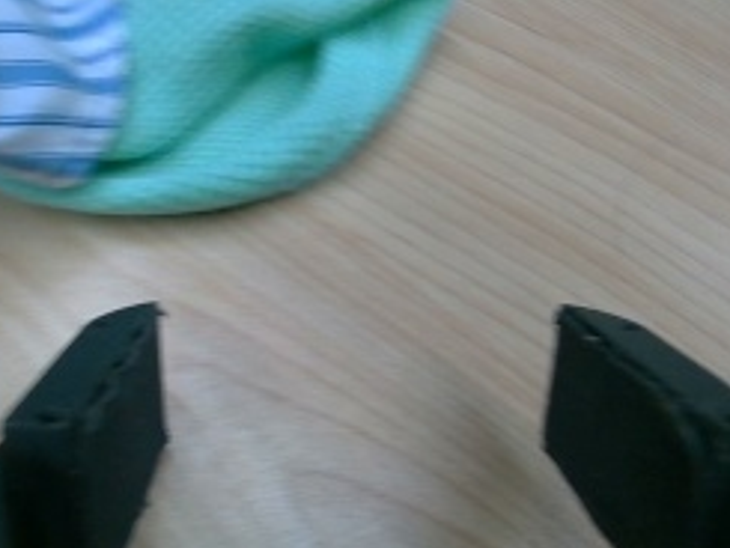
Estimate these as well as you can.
- How far away does the surface at (257, 430) sit from the point where this was shot?
A: 11 cm
B: 5 cm
- A
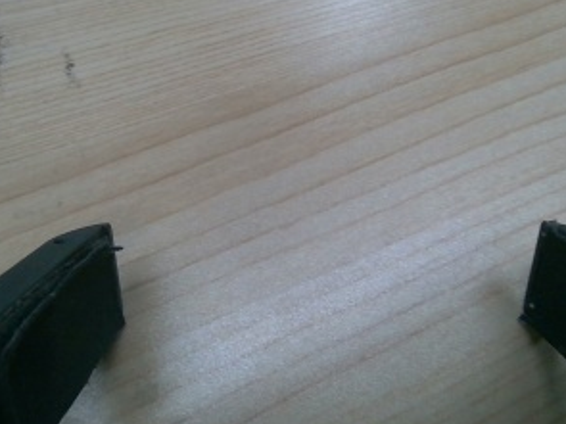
- How far away does the surface at (156, 256) sit from the point where this was shot?
A: 10 cm
B: 49 cm
C: 17 cm
D: 29 cm
- A
